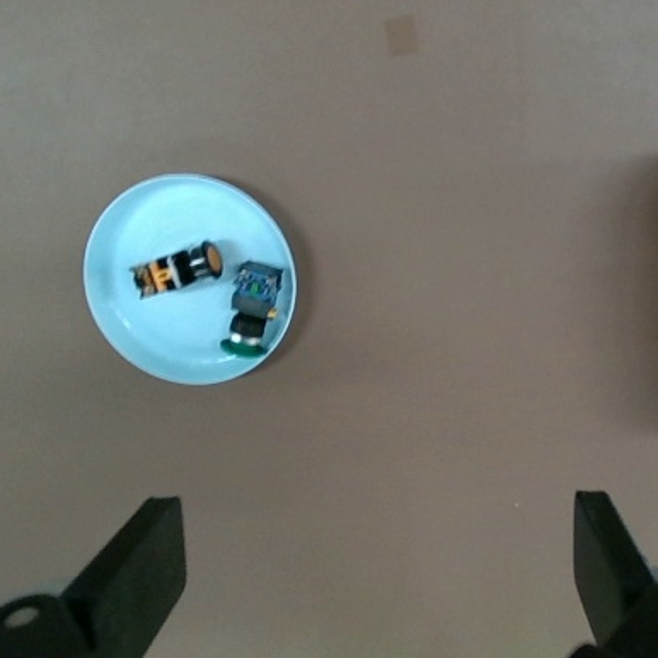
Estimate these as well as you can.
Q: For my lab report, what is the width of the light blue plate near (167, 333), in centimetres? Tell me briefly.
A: Roughly 18.5 cm.
